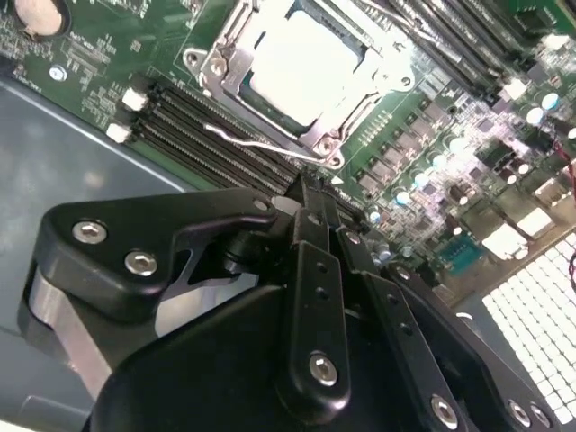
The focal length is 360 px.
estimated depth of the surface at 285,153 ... 20 cm
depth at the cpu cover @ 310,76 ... 18 cm
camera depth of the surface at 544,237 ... 20 cm
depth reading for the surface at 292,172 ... 21 cm
